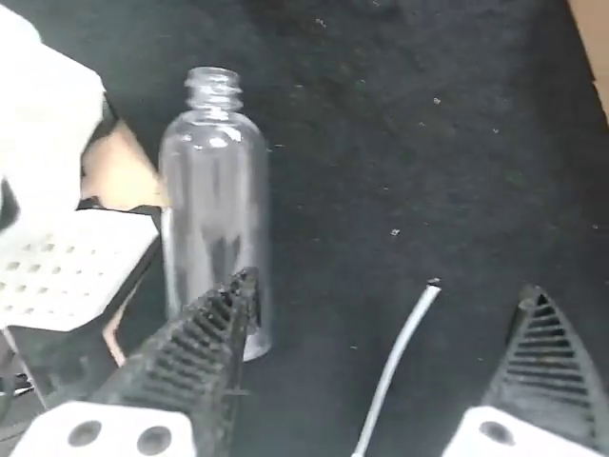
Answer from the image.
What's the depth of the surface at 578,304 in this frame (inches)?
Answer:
7.4 in.
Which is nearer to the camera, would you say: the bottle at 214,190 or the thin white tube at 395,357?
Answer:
The bottle.
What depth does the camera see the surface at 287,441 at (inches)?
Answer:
7.9 in.
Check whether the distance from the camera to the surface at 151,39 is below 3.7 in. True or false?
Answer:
False.
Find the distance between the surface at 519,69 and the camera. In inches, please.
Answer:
7.1 in.
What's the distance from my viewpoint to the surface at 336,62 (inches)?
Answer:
7.2 in.
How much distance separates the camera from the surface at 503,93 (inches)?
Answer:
7.2 in.
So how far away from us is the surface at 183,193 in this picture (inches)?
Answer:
6.3 in.
